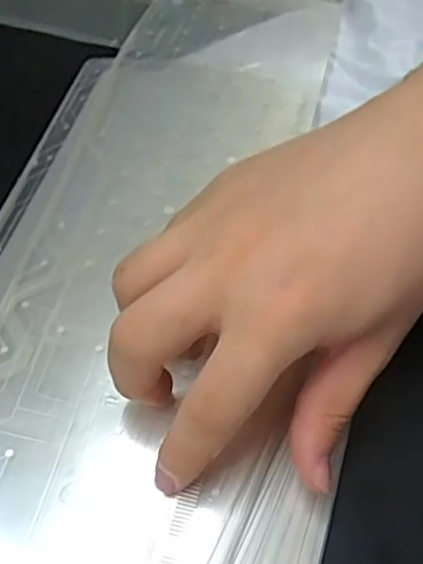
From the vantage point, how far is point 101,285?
0.915 feet

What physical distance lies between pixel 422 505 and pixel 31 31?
0.347 m

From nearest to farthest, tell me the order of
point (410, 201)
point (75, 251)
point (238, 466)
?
point (410, 201)
point (238, 466)
point (75, 251)

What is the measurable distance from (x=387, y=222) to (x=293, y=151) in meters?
0.047

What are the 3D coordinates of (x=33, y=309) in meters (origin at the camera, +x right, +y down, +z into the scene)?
(-0.076, 0.013, 0.273)

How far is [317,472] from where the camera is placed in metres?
0.220

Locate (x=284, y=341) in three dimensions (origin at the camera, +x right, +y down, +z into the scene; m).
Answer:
(0.022, 0.019, 0.195)

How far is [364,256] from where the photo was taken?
0.199m

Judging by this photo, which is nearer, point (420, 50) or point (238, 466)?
point (238, 466)

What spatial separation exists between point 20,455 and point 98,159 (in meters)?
0.156

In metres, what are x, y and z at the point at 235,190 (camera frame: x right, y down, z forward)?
(0.008, -0.030, 0.225)

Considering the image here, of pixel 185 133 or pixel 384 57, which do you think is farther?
pixel 384 57

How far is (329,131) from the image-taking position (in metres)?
0.234

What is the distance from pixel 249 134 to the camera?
1.069 feet

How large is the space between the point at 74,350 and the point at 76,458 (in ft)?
0.155

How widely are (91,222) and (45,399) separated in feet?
0.299

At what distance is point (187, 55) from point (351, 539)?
10.56 inches

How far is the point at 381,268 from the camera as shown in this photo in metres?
0.204

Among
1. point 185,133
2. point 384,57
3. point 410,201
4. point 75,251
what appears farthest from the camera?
point 384,57

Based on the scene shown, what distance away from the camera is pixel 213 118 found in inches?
13.15

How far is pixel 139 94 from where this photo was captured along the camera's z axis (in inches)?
13.79

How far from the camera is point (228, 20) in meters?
0.402
